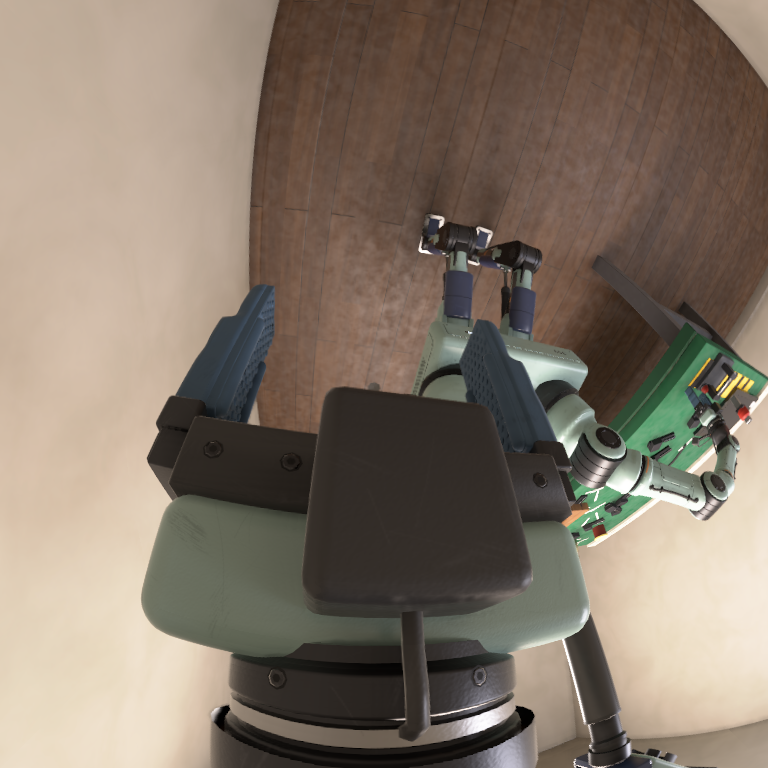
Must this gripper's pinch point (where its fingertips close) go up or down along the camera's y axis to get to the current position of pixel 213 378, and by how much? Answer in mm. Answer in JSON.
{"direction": "down", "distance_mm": 26}

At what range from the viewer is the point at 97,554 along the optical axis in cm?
40.9

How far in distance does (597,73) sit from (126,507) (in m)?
1.961

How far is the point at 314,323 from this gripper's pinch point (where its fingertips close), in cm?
136.1

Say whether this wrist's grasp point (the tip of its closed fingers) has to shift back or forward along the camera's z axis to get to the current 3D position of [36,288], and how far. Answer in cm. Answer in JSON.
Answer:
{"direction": "forward", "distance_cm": 10.0}

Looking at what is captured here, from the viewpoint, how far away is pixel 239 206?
0.968 metres

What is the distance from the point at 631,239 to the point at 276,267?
1.587m

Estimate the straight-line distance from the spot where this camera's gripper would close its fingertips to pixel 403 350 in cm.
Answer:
142.7

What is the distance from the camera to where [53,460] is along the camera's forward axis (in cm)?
32.0

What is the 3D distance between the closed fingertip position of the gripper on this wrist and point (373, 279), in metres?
1.229

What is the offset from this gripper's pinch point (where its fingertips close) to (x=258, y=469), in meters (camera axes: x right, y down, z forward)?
(-0.021, 0.046, -0.091)

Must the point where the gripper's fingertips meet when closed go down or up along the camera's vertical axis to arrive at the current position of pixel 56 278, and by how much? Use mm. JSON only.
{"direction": "up", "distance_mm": 122}

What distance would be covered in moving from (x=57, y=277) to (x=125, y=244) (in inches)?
7.18

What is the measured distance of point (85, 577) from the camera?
35.6 cm

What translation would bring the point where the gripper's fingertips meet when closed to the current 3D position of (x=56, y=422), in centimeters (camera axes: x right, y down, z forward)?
(-49.6, 8.7, 17.5)

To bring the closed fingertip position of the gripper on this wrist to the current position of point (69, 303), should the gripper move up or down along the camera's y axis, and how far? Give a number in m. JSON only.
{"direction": "up", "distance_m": 0.094}

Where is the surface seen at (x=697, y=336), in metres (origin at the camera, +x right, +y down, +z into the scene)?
(0.935, -0.142, 0.672)

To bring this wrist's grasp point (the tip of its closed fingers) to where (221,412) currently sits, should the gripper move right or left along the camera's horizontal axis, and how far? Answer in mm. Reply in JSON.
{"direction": "left", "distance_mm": 42}

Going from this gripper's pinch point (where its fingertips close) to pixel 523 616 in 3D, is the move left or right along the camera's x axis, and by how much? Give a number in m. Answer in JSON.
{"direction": "right", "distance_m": 0.032}

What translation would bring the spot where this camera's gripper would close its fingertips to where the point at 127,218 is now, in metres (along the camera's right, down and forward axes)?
(-0.461, -0.272, 0.268)
